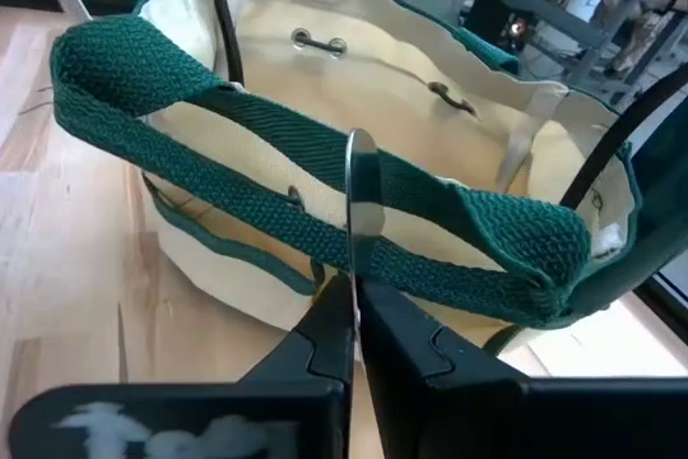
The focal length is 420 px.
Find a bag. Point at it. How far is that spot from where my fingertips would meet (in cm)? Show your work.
Where the fingertips would meet: at (365, 297), depth: about 10.9 cm
Bag: at (353, 64), depth: about 21.1 cm
Ahead = object depth - fingertip depth = 21.1 - 10.9 = 10.2 cm
Right of the fingertips: about 0.4 cm
Down from the fingertips: about -10.1 cm
Distance = sqrt(ahead^2 + right^2 + down^2) = sqrt(10.2^2 + 0.4^2 + (-10.1)^2) = 14.4 cm
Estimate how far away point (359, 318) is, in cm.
9.2
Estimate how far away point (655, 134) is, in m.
0.12
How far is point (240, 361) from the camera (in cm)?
20.8
